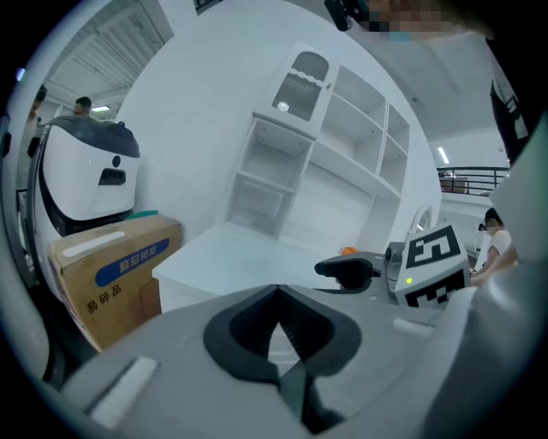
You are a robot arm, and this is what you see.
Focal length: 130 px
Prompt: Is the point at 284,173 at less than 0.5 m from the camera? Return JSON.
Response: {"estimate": false}

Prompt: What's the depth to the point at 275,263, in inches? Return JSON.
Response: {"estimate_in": 14.8}

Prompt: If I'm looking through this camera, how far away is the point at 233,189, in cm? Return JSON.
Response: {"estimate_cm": 55.0}

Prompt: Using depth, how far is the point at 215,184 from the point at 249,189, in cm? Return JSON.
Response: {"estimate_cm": 20.5}

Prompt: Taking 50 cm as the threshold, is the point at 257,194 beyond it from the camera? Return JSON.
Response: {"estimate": true}

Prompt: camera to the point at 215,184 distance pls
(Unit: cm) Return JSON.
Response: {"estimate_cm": 70.1}

